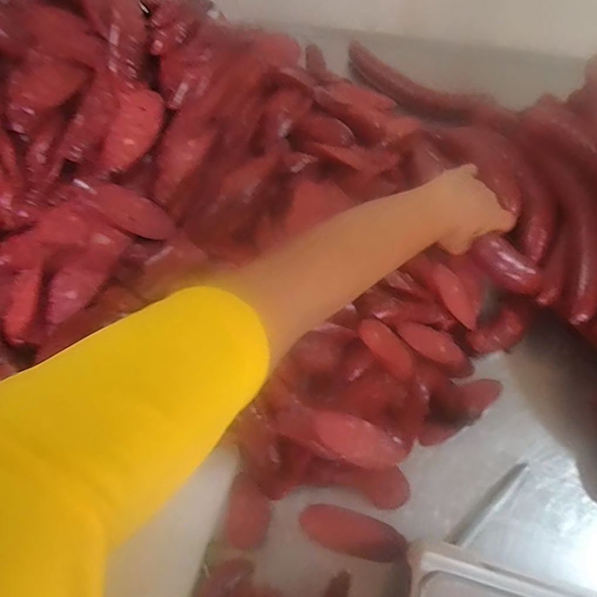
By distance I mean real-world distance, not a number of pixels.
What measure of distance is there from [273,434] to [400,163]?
373 mm

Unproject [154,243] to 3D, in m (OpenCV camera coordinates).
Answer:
(-0.132, -0.050, 0.404)

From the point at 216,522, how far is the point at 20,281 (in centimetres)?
29.4

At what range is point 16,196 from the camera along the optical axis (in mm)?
394

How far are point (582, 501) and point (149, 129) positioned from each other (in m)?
0.54

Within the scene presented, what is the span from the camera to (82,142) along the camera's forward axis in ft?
1.36

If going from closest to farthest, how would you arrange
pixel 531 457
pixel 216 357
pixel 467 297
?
1. pixel 216 357
2. pixel 531 457
3. pixel 467 297

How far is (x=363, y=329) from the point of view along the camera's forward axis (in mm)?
393

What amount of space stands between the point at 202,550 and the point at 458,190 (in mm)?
390

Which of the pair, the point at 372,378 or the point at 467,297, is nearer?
the point at 372,378

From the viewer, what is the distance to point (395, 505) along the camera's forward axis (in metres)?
0.40

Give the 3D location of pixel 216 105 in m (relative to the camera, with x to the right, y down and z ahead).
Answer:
(-0.077, -0.182, 0.415)

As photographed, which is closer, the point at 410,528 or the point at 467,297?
the point at 410,528

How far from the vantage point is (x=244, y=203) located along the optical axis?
1.274 ft

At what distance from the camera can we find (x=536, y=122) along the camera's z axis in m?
0.56

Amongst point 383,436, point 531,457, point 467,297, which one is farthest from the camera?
point 467,297

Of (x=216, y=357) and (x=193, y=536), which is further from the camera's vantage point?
(x=193, y=536)

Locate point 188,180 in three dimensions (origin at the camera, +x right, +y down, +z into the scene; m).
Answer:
(-0.102, -0.109, 0.408)

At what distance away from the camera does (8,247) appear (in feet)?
1.37

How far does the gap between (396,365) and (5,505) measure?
1.065ft

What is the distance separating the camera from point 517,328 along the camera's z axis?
492 millimetres

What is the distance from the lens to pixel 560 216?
19.98 inches

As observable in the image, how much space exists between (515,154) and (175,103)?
425mm
